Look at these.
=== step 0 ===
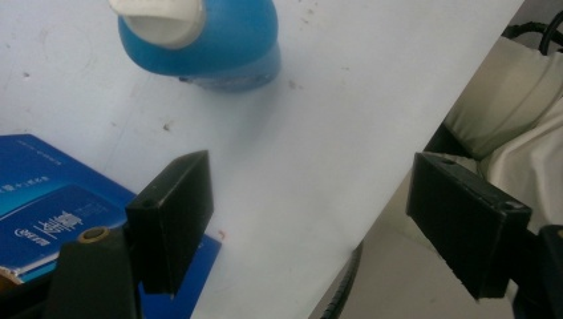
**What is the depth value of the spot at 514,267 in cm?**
7.2 cm.

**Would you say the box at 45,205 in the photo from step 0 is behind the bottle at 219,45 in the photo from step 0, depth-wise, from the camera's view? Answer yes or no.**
Yes.

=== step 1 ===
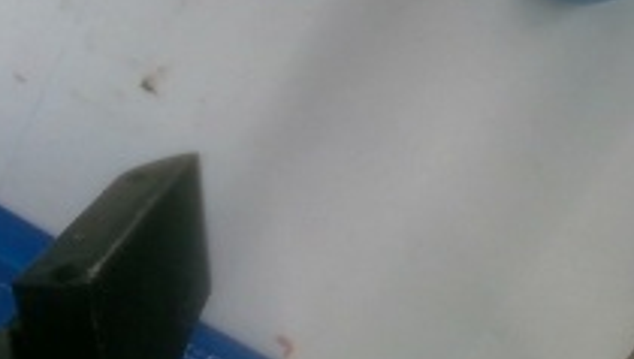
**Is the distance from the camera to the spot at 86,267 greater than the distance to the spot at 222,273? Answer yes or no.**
No.

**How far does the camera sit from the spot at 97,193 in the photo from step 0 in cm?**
28.4 cm.

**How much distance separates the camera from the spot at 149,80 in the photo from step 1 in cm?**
29.5 cm.

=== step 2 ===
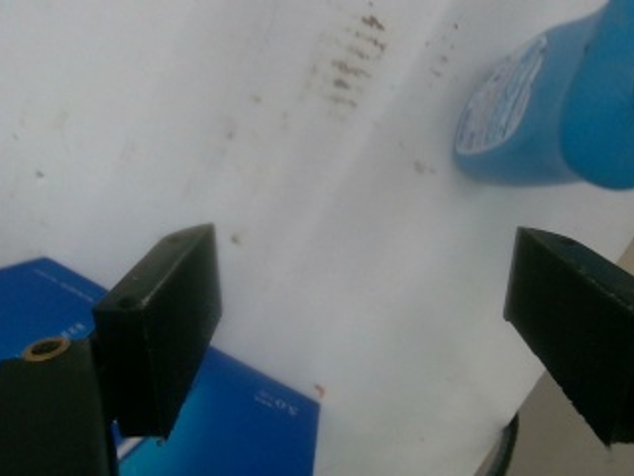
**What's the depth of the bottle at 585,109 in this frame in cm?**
14.3 cm.

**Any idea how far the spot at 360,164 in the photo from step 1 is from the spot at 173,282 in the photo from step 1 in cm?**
20.3 cm.

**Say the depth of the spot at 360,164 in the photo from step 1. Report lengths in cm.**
29.4 cm.

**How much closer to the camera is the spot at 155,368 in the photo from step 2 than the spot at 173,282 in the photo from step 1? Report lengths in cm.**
2.1 cm.

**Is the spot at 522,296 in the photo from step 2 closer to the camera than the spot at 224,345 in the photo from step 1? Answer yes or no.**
Yes.

